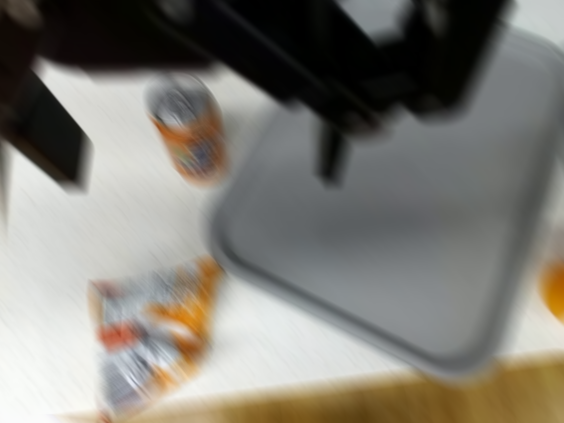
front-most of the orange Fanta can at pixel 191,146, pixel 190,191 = orange Fanta can at pixel 191,146
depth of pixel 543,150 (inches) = 18.5
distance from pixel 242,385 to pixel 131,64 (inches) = 13.7
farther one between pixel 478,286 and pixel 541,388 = pixel 541,388
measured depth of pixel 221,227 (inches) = 16.7
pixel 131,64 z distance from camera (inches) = 3.6
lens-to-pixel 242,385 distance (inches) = 15.1
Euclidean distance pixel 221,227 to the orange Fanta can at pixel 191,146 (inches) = 3.5
